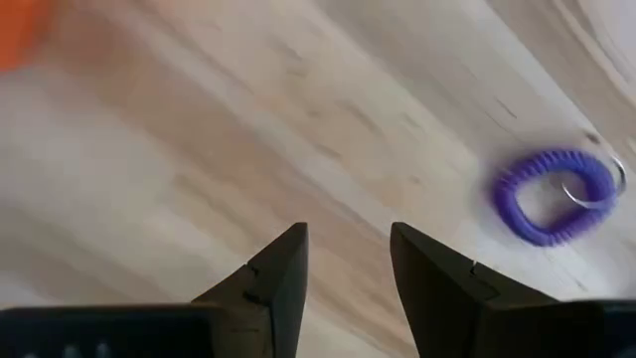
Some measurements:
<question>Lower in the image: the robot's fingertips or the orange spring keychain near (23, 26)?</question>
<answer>the robot's fingertips</answer>
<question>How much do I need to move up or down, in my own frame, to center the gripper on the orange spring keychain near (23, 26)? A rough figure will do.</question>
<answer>up: 0.07 metres</answer>
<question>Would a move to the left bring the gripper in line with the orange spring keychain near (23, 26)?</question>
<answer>yes</answer>
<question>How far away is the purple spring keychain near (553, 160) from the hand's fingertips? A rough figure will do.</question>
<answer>0.10 metres</answer>
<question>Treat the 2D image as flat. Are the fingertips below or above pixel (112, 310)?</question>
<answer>above</answer>
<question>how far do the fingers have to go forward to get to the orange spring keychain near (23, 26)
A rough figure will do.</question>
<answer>0.04 metres</answer>
